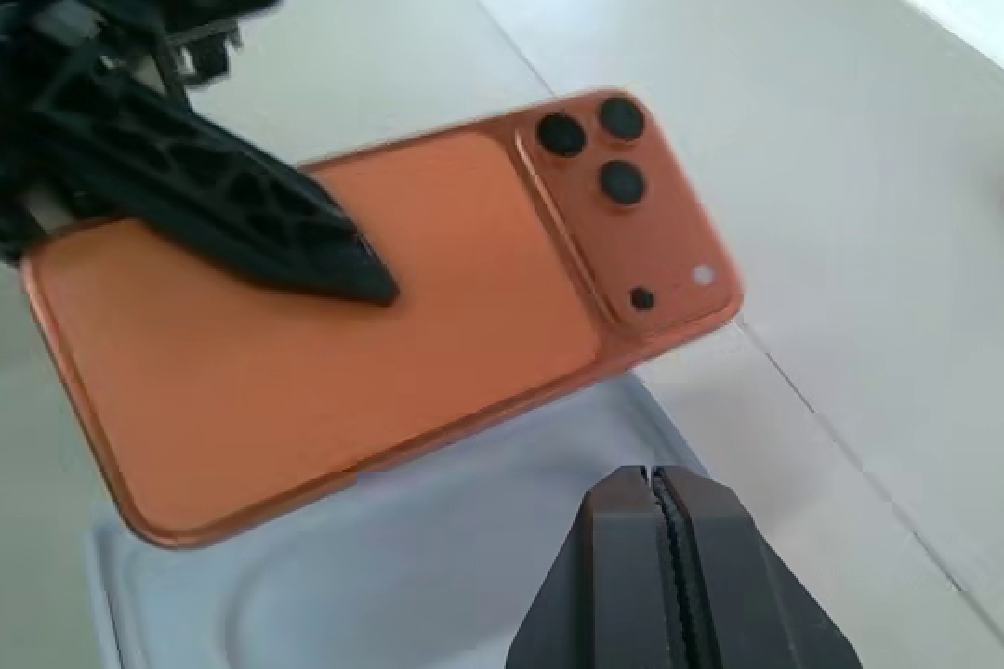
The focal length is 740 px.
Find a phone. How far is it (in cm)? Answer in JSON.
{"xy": [335, 350], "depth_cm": 16.1}
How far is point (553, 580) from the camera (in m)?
0.07
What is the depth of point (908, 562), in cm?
25.9
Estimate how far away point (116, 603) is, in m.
0.20
